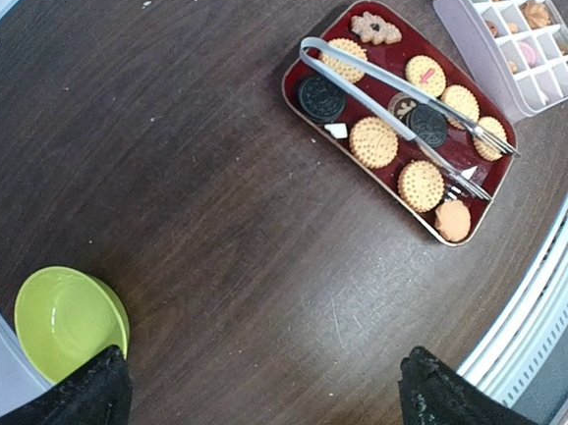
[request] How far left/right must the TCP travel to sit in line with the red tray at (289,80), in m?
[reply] Seen from the wrist camera, the red tray at (289,80) is offset from the fingertips by 0.021 m right.
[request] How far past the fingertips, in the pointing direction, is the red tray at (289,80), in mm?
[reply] The forward offset of the red tray at (289,80) from the gripper's fingertips along the gripper's pointing direction is 248 mm.
